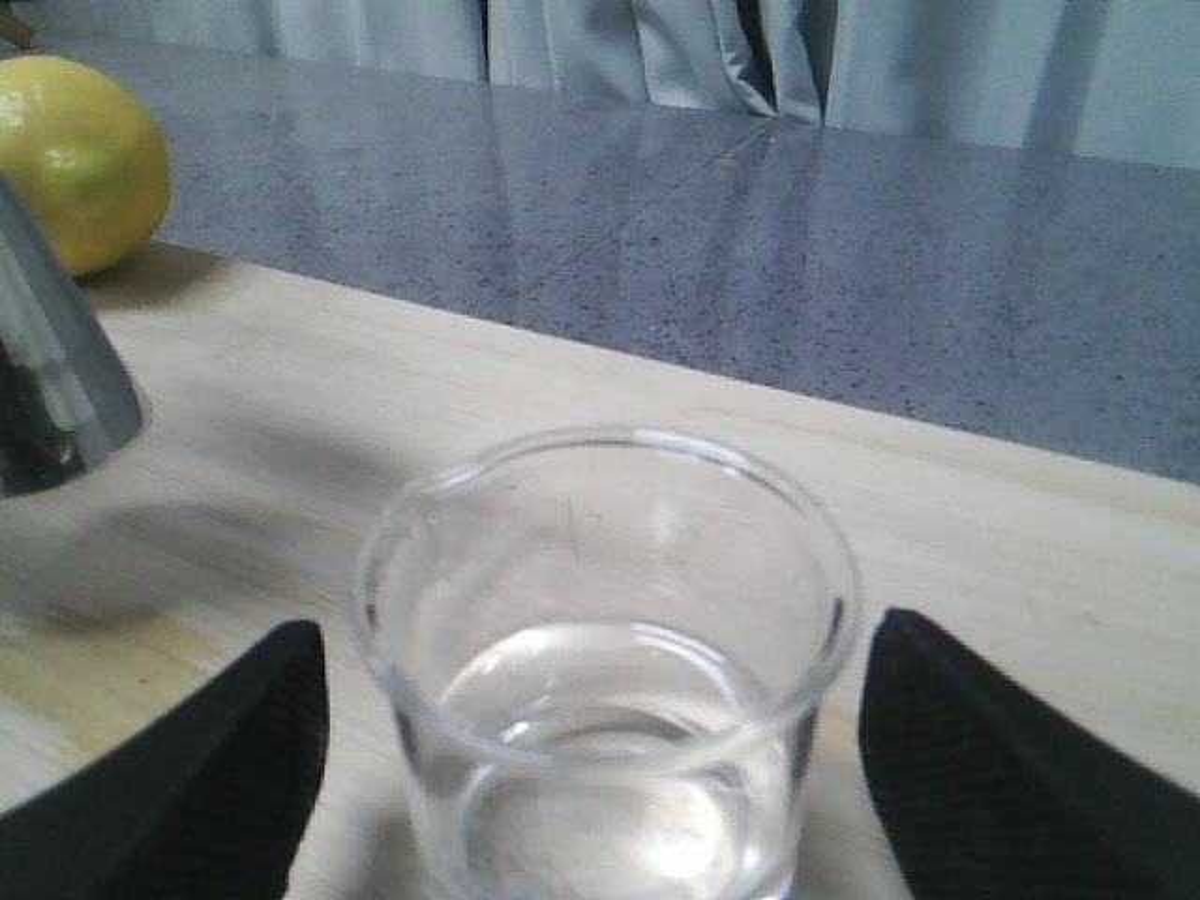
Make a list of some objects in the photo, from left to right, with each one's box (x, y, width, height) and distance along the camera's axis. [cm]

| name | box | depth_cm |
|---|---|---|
| yellow lemon | [0, 56, 171, 220] | 25.5 |
| clear glass cup | [354, 428, 507, 472] | 15.3 |

